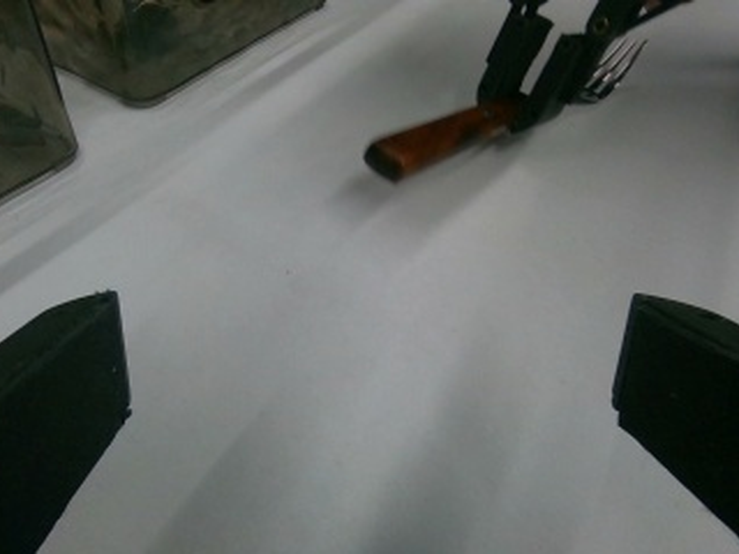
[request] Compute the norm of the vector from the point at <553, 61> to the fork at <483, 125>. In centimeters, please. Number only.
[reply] 3.4
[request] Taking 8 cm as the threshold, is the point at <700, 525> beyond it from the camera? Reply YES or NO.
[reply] YES
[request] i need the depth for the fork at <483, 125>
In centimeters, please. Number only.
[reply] 20.7
